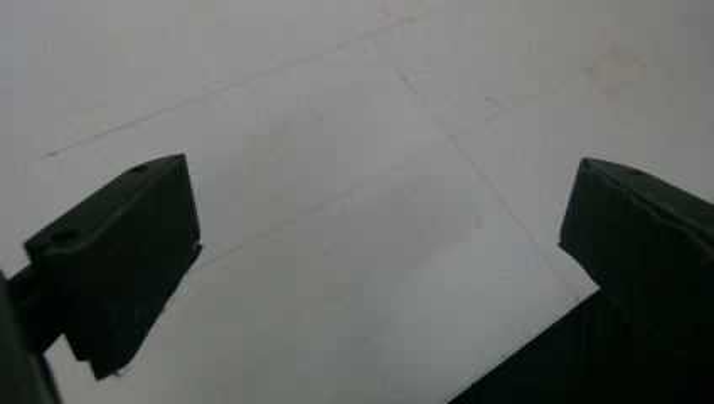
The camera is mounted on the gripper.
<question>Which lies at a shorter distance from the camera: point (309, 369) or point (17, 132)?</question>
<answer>That would be point (309, 369).</answer>
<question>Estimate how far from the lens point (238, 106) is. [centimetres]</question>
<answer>Maybe 20.6 centimeters.</answer>
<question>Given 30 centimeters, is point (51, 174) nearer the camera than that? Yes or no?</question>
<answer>yes</answer>
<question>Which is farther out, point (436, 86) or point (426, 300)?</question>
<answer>I'd go with point (436, 86).</answer>
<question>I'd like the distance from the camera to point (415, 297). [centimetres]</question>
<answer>That's 17.1 centimeters.</answer>
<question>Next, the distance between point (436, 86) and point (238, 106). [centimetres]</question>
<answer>Around 12.0 centimeters, point to point.</answer>
